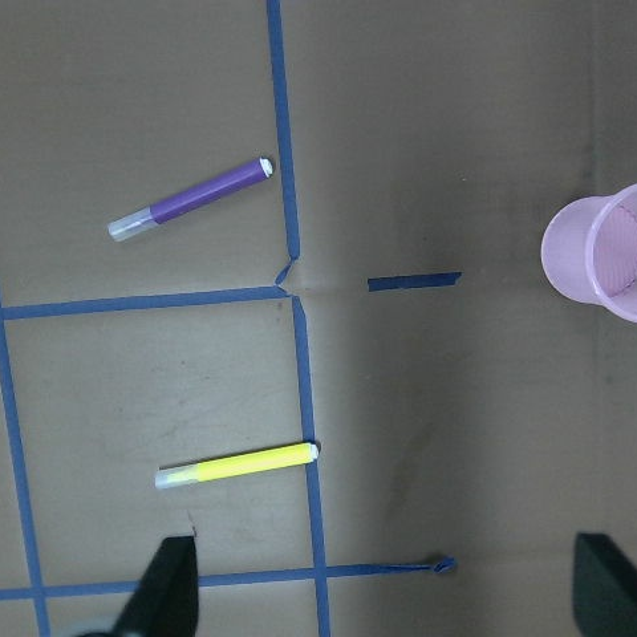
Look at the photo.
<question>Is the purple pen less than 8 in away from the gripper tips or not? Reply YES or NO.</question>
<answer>NO</answer>
